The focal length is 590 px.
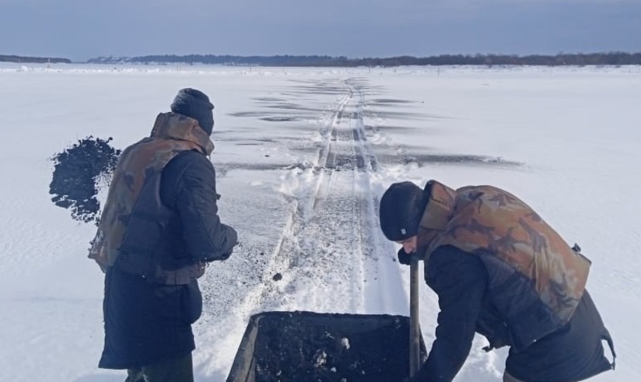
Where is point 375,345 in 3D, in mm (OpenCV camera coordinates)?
(301, 841, 3249)

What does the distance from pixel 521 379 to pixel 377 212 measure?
418cm

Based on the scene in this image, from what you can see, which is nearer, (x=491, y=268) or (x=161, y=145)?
(x=491, y=268)

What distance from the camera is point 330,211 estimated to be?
6.48 metres

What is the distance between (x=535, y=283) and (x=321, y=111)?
53.8 feet

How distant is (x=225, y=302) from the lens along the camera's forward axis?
14.0 feet

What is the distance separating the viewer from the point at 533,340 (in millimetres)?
2127

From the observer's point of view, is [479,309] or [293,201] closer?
[479,309]

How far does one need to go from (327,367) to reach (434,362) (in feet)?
3.76

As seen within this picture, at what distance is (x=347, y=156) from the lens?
9.82 m

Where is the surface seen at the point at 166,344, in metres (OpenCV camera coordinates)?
(-0.66, 0.66, 2.61)

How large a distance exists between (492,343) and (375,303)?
2054mm

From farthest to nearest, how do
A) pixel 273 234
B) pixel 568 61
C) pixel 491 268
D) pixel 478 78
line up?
pixel 568 61
pixel 478 78
pixel 273 234
pixel 491 268

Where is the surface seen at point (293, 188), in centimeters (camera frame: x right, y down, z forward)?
(-34, -3, 755)

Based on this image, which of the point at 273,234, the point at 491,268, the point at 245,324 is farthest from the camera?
the point at 273,234

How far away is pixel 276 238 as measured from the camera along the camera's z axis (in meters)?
5.58

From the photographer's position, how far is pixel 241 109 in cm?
1816

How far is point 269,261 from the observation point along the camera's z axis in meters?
5.01

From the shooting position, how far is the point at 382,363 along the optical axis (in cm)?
323

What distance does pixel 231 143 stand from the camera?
36.1ft

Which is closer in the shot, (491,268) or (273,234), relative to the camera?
(491,268)

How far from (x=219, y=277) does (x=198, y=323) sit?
78 cm

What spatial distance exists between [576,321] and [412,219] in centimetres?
75
